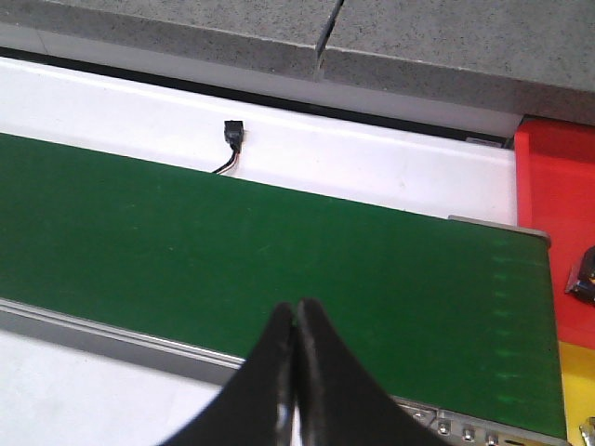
the green conveyor belt L/R: left
the green conveyor belt distance along gripper axis: 0.213 m
